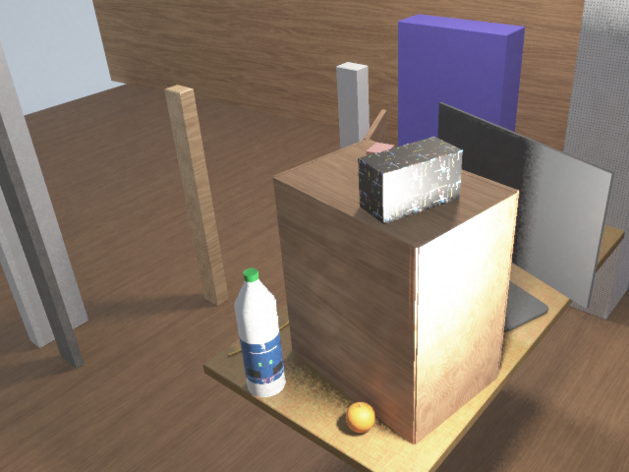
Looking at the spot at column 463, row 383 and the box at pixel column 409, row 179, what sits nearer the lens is the box at pixel column 409, row 179.
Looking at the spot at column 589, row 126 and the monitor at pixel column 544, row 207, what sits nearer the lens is the monitor at pixel column 544, row 207.
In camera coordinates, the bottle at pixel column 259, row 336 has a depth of 1.3 meters.
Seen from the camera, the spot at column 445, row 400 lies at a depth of 1.3 meters.
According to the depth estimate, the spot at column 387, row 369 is 1.3 meters from the camera.
